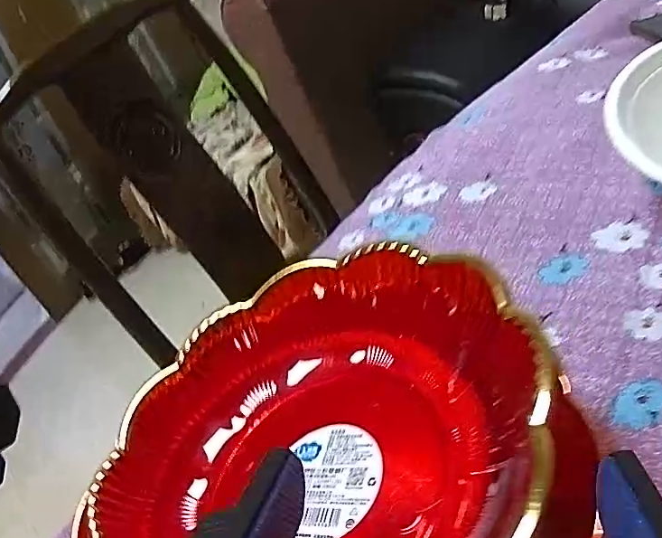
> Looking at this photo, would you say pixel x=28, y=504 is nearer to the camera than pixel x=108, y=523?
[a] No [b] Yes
a
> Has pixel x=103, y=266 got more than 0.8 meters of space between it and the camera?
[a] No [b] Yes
a
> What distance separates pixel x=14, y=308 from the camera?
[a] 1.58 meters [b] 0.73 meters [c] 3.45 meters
c
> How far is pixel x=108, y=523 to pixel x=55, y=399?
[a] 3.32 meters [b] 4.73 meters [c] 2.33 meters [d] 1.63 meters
c
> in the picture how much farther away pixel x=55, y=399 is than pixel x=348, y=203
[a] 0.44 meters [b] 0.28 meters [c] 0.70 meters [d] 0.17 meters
c
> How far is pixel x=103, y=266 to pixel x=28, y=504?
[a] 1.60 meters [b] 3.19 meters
a
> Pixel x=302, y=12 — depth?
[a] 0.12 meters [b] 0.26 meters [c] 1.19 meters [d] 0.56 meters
c
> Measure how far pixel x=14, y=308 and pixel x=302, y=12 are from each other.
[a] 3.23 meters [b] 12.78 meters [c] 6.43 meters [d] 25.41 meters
a
